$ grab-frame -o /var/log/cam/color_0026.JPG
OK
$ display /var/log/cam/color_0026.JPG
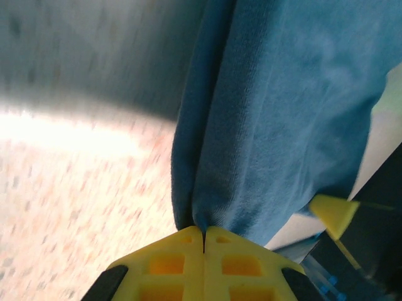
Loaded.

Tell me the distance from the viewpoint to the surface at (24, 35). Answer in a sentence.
The distance between the lens and the surface at (24, 35) is 7.7 centimeters.
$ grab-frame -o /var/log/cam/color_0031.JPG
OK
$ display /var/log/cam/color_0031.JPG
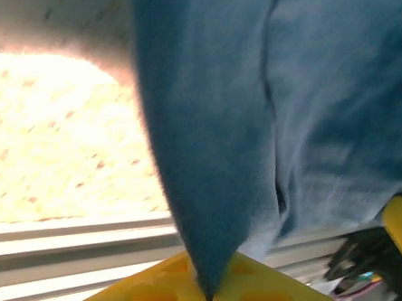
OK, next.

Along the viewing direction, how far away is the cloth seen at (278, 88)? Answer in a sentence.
From the lens, the cloth seen at (278, 88) is about 17.5 centimeters away.
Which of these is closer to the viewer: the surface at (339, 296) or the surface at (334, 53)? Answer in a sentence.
Looking at the surface at (339, 296) and the surface at (334, 53), what sits nearer the lens is the surface at (334, 53).
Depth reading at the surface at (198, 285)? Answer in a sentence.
Seen from the camera, the surface at (198, 285) lies at a depth of 7.2 centimeters.
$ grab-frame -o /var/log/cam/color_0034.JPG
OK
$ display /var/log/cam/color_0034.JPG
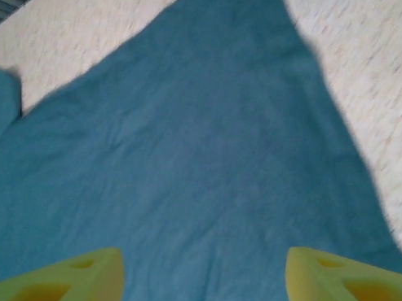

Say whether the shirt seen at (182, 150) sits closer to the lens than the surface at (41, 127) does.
yes
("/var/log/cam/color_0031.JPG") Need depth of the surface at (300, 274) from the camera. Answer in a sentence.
The depth of the surface at (300, 274) is 36.1 centimeters.
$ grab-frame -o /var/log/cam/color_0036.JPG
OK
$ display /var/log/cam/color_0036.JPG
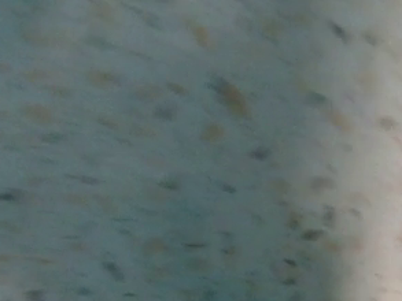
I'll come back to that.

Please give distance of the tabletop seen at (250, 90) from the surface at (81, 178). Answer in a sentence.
distance from the tabletop seen at (250, 90) to the surface at (81, 178) is roughly 2.9 centimeters
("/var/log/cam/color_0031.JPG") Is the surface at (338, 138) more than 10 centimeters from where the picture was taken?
yes
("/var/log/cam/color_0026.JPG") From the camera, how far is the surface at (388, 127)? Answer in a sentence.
The surface at (388, 127) is at a depth of 42.5 centimeters.
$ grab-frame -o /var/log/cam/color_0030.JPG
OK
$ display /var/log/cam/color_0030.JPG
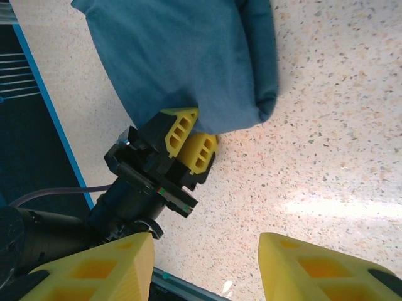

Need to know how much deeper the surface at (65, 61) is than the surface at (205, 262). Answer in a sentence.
Behind the surface at (205, 262), at a greater camera distance, sits the surface at (65, 61), by 10.6 centimeters.
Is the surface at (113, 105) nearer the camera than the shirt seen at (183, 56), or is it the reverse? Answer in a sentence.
For the surface at (113, 105) versus the shirt seen at (183, 56), closer to the camera is the shirt seen at (183, 56).
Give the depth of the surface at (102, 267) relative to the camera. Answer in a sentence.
The surface at (102, 267) appears at a camera distance of 7.2 centimeters.
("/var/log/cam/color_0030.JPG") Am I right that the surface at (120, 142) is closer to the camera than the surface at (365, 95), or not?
no
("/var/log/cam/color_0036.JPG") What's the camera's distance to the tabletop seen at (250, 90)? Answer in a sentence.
The depth of the tabletop seen at (250, 90) is 7.6 centimeters.
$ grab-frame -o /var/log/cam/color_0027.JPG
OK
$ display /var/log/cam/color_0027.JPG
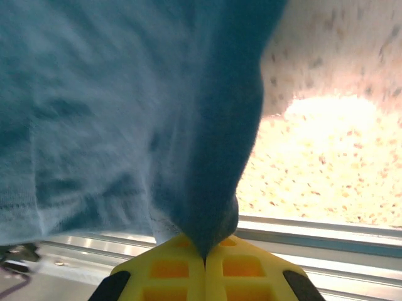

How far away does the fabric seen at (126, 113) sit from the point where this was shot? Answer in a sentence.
Measured from the camera, the fabric seen at (126, 113) is 13.4 centimeters away.
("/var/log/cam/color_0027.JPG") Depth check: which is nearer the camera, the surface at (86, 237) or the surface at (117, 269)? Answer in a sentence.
Depth-wise, of the surface at (86, 237) and the surface at (117, 269), the nearer is the surface at (117, 269).
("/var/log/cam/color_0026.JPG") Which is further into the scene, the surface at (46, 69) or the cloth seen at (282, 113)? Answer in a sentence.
Comparing the surface at (46, 69) with the cloth seen at (282, 113), the object at greater depth is the cloth seen at (282, 113).
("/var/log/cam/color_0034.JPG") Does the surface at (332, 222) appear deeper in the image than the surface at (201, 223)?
no
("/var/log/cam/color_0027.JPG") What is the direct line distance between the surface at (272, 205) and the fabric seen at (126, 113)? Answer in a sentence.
Between the surface at (272, 205) and the fabric seen at (126, 113), the distance is 10.5 centimeters.
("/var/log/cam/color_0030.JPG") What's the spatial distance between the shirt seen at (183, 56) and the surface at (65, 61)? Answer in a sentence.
Taking depth into account, the shirt seen at (183, 56) and the surface at (65, 61) are 36.7 centimeters apart.
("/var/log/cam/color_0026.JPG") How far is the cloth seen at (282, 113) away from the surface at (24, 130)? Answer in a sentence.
The cloth seen at (282, 113) and the surface at (24, 130) are 13.8 centimeters apart.
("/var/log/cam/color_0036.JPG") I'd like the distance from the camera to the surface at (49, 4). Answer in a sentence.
The surface at (49, 4) sits 7.8 centimeters from the camera.
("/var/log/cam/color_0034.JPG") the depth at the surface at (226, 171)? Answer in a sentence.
Measured from the camera, the surface at (226, 171) is 31.7 centimeters away.
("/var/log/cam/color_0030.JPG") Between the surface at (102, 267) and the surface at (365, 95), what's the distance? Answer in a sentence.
Taking depth into account, the surface at (102, 267) and the surface at (365, 95) are 18.6 centimeters apart.
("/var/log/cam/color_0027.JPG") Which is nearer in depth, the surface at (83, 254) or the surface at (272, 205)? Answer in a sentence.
In the depth comparison of the surface at (83, 254) and the surface at (272, 205), the closer one is the surface at (272, 205).
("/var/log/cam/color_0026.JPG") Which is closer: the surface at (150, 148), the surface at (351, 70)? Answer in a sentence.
Of the surface at (150, 148) and the surface at (351, 70), the camera is closer to the surface at (150, 148).
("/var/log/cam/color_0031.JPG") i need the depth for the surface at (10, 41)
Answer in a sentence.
The distance between the lens and the surface at (10, 41) is 11.1 centimeters.
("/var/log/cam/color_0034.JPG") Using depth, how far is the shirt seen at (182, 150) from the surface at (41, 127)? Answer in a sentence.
The estimated distance from the surface at (41, 127) to the shirt seen at (182, 150) is 22.4 centimeters.
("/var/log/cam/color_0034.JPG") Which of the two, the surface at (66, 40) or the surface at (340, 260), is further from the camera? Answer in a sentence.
Between the surface at (66, 40) and the surface at (340, 260), the more distant from the lens is the surface at (66, 40).
